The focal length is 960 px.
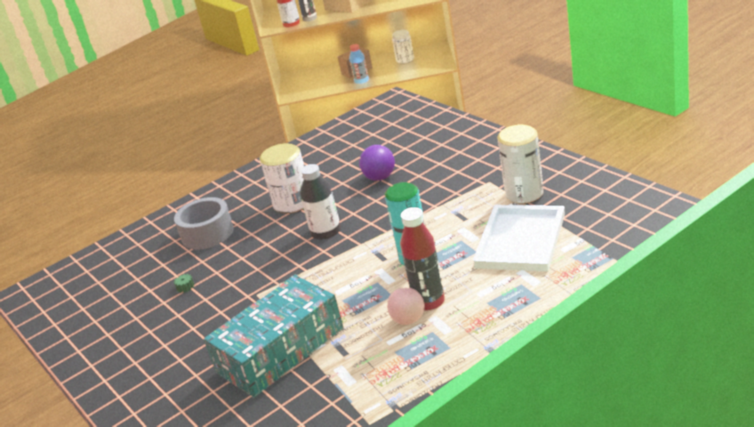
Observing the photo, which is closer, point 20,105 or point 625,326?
point 625,326

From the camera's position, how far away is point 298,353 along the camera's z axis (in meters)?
1.390

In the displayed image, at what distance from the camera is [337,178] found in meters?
1.833

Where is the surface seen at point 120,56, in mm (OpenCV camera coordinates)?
(-1265, -774, 4715)

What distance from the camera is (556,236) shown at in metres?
1.523

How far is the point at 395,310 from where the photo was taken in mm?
1397

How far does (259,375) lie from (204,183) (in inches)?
85.58

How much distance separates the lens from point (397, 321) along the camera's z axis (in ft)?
4.613

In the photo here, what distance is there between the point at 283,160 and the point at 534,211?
17.77 inches

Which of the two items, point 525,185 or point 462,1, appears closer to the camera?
point 525,185

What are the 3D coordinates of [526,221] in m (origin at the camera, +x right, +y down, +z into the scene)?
(0.249, 0.014, 1.587)

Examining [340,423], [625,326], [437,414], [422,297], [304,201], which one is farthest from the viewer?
[304,201]

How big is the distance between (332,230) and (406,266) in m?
0.278

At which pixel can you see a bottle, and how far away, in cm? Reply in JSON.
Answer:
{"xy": [421, 260], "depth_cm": 139.4}

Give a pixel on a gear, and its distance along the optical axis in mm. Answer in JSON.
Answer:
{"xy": [184, 283], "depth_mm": 1597}

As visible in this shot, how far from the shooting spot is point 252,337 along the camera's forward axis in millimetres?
1359

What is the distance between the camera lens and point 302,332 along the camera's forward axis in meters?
1.384

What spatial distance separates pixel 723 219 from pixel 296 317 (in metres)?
0.599

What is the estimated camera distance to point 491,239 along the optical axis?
1.563m
